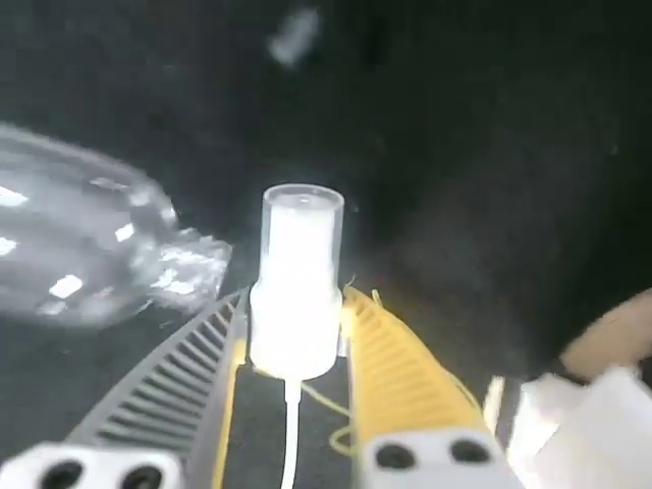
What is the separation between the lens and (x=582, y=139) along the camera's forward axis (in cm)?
12.9

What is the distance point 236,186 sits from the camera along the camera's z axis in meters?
0.141

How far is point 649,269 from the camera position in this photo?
0.144 meters

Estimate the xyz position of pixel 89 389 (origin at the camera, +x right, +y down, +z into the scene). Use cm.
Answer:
(-8.8, 5.9, 18.2)

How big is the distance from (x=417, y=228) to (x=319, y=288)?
4.3 cm

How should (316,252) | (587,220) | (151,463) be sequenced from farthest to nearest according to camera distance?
(587,220) > (316,252) > (151,463)

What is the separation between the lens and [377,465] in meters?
0.076

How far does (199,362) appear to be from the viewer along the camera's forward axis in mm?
102

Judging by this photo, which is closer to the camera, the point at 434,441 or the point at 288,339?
the point at 434,441

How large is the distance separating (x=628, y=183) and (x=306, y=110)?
3.73 inches

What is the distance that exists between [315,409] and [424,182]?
0.093 meters

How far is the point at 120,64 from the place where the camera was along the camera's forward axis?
0.421ft

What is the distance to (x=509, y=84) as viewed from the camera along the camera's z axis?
0.124 m

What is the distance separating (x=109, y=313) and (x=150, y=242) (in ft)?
0.108

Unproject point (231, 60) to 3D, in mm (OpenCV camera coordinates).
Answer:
(-22, -48, 126)

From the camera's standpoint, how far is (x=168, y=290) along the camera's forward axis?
157mm

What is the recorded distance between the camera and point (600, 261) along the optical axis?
14.3cm

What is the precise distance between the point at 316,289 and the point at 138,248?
2.65 inches

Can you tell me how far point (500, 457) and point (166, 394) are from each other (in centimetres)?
6.2

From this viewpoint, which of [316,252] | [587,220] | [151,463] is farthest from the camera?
[587,220]

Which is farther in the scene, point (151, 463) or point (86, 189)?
point (86, 189)

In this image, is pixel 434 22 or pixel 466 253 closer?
pixel 434 22

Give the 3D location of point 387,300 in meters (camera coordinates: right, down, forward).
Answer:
(0.025, 0.020, 0.154)
